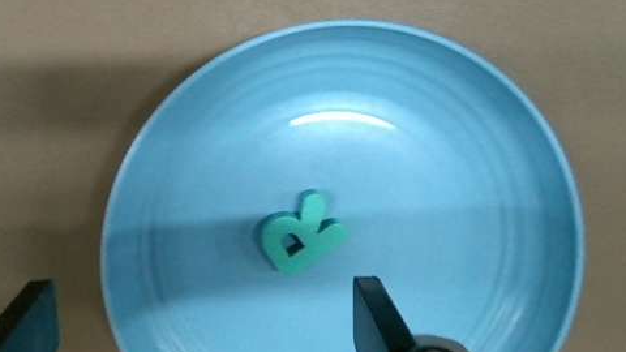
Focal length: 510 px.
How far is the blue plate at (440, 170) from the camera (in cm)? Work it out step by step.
Actual size ≈ 19.0 cm
Opposite edges: (102, 258), (570, 171)
Size in pixels = √((570 - 102)² + (258 - 171)²) = 476 px
Distance from the camera = focal length × actual size / size in pixels = 510 × 19.0 / 476 = 20.4 cm
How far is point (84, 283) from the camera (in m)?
0.227
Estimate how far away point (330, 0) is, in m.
0.220
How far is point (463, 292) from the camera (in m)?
0.225
